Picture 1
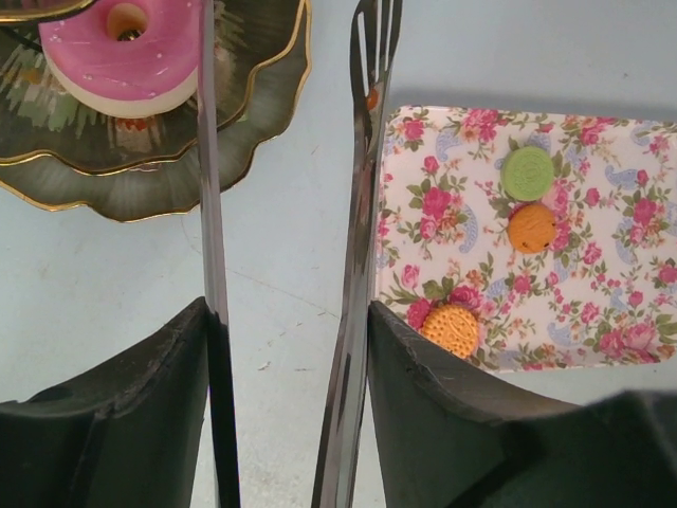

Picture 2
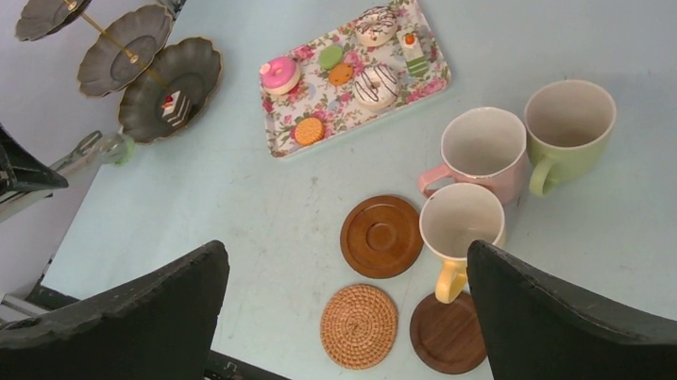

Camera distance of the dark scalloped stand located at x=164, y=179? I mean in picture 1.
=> approx. 12.0 inches
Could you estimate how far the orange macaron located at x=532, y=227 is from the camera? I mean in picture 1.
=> approx. 14.9 inches
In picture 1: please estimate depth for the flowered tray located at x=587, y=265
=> approx. 15.7 inches
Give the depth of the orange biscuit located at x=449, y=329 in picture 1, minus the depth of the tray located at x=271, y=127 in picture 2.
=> -11.8 inches
